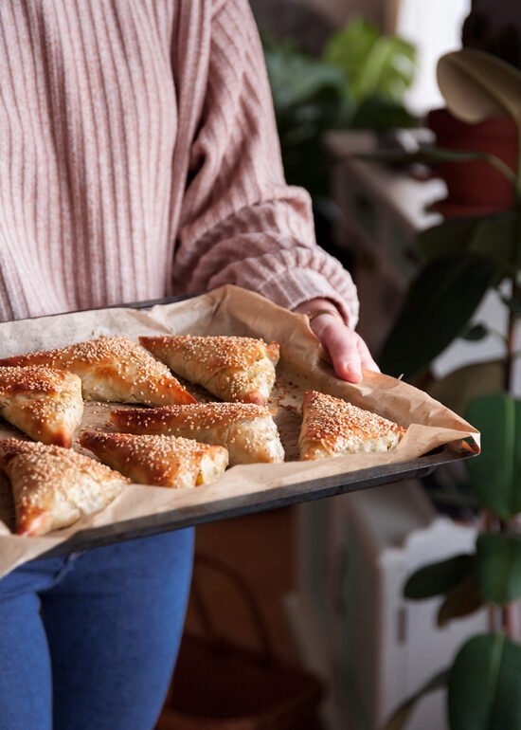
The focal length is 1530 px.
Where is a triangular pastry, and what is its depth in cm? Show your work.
Position in the image: (210, 428)
Edge pixels: (112, 412), (278, 437)
Span in the image = √((278 − 112)² + (437 − 412)²) = 168 px
Actual span ≈ 13.0 cm
Depth = focal length × actual span / span in the image = 1530 × 13.0 / 168 = 118.4 cm
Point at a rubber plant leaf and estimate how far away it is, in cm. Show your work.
Position in the image: (436, 311)
Edge pixels: (388, 374), (479, 256)
Span in the image = √((479 − 388)² + (374 − 256)²) = 149 px
Actual span ≈ 15.8 cm
Depth = focal length × actual span / span in the image = 1530 × 15.8 / 149 = 162.2 cm
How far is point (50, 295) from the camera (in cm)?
132.8
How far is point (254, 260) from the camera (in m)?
1.33
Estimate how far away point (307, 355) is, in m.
1.25
